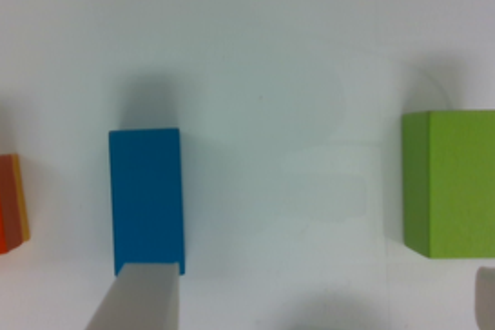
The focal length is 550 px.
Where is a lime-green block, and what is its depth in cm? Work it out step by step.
Location: (448, 184)
Endpoints: (447, 111), (447, 258)
Size in pixels = 258 - 111 = 147 px
Actual size ≈ 6.0 cm
Distance from the camera = focal length * actual size / size in pixels = 550 * 6.0 / 147 = 22.4 cm
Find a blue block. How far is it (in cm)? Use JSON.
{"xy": [147, 198], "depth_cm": 22.6}
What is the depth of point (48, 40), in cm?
25.4
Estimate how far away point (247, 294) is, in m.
0.25
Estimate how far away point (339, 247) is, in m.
0.25
